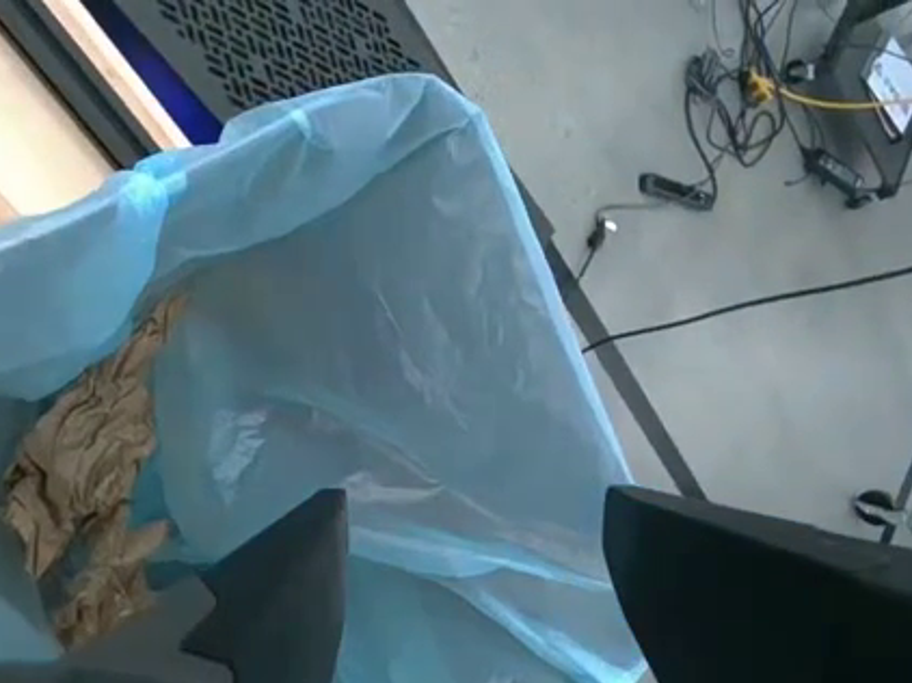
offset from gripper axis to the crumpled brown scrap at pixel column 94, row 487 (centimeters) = left 14.0 / down 8.1
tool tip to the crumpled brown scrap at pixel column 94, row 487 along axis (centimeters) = 15.8
